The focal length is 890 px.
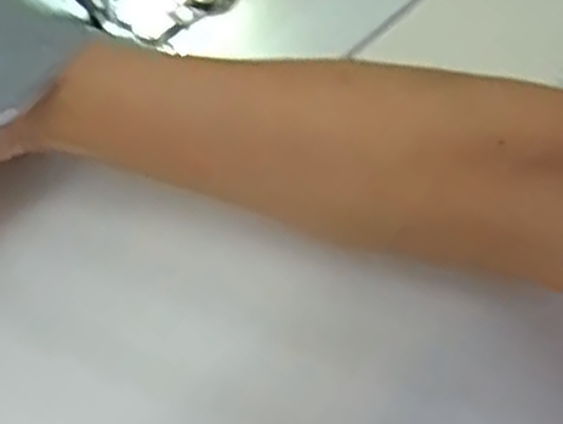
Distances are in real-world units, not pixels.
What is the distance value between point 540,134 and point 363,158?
0.194 ft

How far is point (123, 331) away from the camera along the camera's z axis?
309 mm

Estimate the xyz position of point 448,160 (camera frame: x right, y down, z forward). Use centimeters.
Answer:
(5.6, -1.7, 30.5)

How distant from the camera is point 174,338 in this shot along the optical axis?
313mm

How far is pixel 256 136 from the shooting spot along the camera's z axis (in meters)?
0.31

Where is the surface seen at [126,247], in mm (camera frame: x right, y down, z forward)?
(-57, 13, 330)

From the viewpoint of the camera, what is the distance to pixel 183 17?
1.400 ft

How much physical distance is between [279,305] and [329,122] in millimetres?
71

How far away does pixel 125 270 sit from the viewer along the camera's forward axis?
324 millimetres

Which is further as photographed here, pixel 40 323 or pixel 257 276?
pixel 257 276

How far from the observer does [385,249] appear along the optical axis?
1.084ft

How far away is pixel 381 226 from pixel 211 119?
0.236 feet

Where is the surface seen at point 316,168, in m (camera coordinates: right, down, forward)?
(0.012, -0.015, 0.314)

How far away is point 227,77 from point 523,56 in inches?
8.10

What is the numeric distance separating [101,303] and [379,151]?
11.1 centimetres

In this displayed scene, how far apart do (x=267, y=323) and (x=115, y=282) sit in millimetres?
57

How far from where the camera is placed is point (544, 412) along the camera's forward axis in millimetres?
324

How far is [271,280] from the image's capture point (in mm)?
335

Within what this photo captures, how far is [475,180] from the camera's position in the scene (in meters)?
0.31
